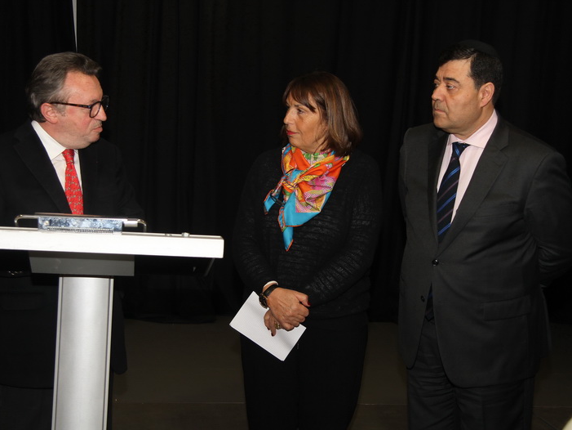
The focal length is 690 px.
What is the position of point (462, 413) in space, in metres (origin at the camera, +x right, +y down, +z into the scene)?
(0.62, 0.70, 2.42)

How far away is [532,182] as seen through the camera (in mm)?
2280

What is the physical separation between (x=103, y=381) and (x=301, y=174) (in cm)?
112

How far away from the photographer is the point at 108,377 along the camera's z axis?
1.65 m

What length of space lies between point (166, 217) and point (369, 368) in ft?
6.87

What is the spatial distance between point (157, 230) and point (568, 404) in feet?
10.7

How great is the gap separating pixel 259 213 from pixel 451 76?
0.85m

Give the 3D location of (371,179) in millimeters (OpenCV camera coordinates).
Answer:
(315, -130, 2520)

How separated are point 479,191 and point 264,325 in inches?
35.1

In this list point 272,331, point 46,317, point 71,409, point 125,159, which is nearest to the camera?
point 71,409

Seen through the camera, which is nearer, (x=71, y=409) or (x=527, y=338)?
(x=71, y=409)

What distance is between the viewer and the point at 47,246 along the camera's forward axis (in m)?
1.39

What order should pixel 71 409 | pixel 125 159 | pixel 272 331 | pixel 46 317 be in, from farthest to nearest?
pixel 125 159, pixel 272 331, pixel 46 317, pixel 71 409

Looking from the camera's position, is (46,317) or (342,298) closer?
(46,317)

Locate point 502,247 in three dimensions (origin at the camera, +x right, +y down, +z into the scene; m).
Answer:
(0.74, 0.11, 2.33)

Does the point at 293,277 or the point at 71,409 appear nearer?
the point at 71,409

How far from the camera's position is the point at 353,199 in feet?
8.15

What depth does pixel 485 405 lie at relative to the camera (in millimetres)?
2353

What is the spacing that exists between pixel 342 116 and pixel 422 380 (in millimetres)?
996

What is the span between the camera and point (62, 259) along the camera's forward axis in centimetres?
152

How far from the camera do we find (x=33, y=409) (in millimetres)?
2084

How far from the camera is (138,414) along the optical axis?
365 centimetres

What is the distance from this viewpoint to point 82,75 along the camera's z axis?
2.20 metres
